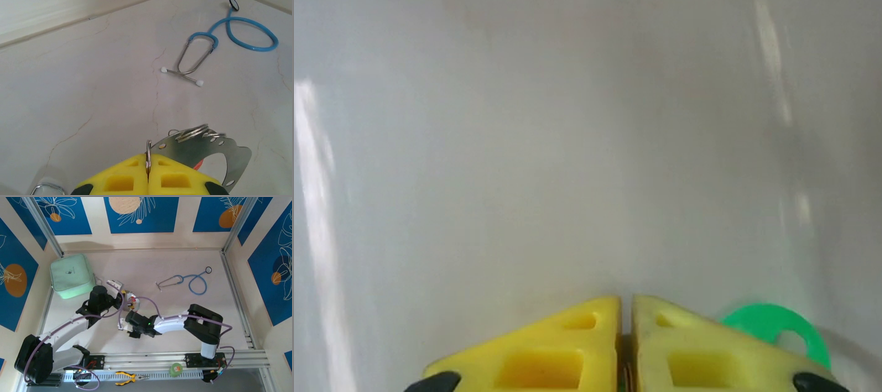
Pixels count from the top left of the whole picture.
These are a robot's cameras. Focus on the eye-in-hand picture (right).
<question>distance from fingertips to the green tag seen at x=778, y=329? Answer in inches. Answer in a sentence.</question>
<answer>The gap from the gripper tips to the green tag seen at x=778, y=329 is around 1.2 in.</answer>
